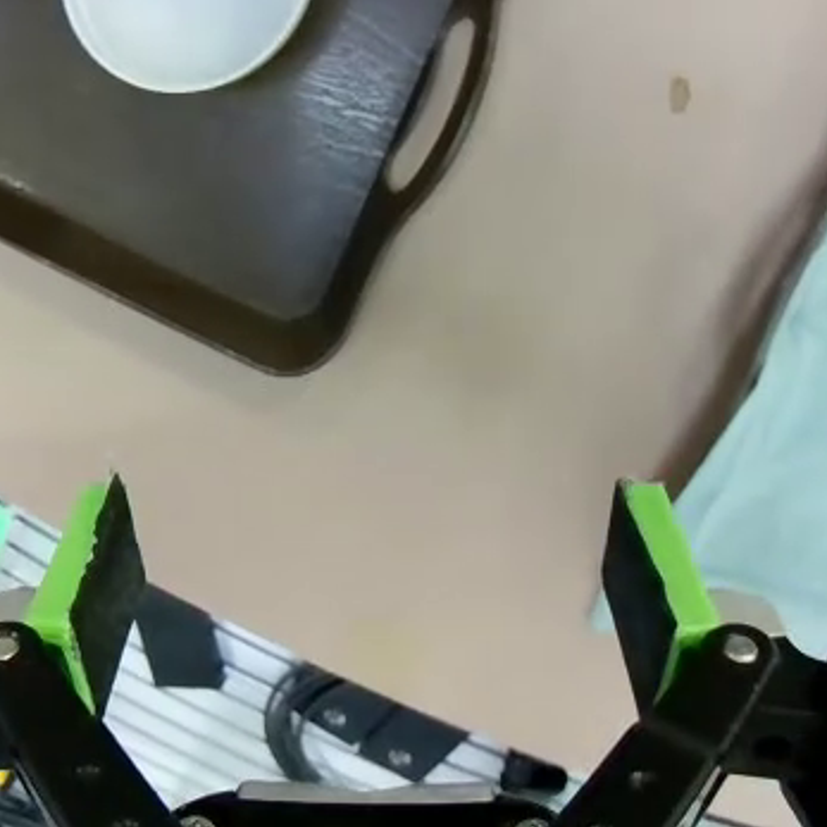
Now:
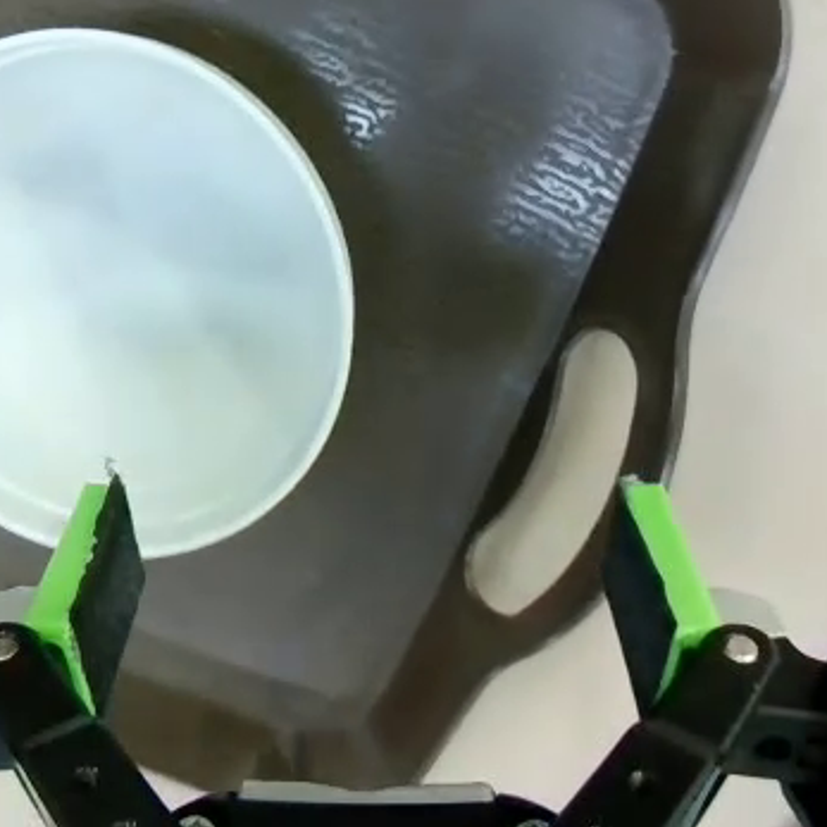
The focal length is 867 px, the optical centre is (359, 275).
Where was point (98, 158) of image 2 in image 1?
out of view
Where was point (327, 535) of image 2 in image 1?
[300, 153]
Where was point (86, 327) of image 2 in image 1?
[179, 8]
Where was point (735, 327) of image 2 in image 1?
[546, 32]
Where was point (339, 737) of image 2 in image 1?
[296, 323]
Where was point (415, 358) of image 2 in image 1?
[357, 39]
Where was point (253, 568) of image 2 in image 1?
[253, 178]
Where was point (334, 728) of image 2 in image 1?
[293, 316]
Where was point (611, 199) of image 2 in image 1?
out of view
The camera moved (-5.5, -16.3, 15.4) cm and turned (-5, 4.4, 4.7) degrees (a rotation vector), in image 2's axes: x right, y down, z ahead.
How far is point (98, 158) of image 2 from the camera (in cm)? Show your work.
Same point in image 1: out of view, so can't triangulate
Depth by eye ≈ 20.2 cm
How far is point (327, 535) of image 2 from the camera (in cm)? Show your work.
Same point in image 1: (300, 153)
Lens distortion: small
Corrected for the turn = (300, 153) rotated by (5, -4.4, -4.7) degrees = (218, 81)
Shift in y = 81 − 535 = -454 px
Pixels from centre = 81 − 275 = -194 px
Depth = (focal length × move down − pixels from centre × move ahead) / shift = (867 × (-16.3) − (-194) × 15.4) / (-454) = (-14132.1 − (-2987.6)) / (-454) = -11144.5 / (-454) = 24.5 cm
